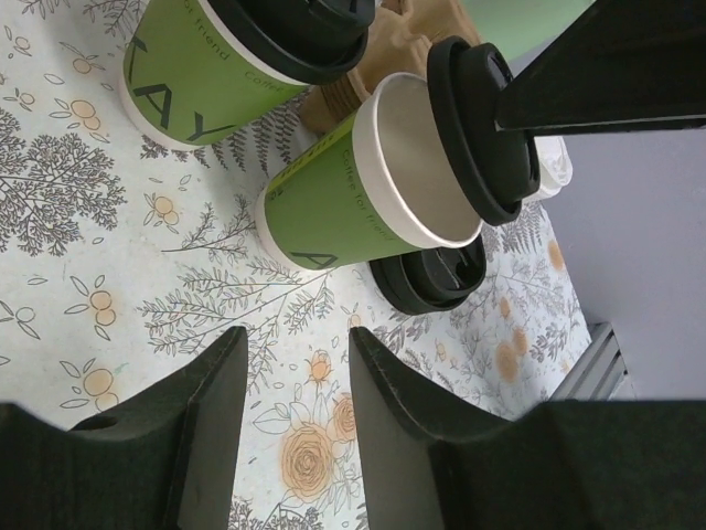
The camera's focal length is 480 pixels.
1. With x growing to the right, is centre_x minus the cup's x greater than zero?
A: yes
B: no
A
2. For someone facing the lens head-on, which arm, left or right, could reach the cup without crossing their body?
A: right
B: left
A
